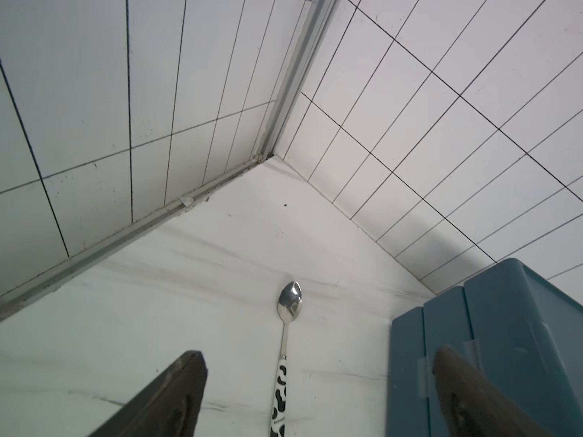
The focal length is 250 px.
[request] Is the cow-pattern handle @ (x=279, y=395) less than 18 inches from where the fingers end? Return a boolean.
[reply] true
